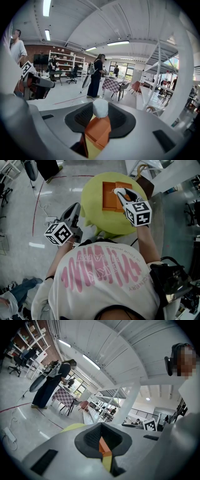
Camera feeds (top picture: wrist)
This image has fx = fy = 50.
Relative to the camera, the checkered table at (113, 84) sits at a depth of 5.5 ft.
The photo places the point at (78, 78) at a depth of 13.1 ft.
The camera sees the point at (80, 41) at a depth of 9.6 ft.
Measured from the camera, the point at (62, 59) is 10.1 ft away.
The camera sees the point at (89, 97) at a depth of 5.5 ft.
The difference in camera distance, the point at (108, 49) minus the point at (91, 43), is 2.0 ft.
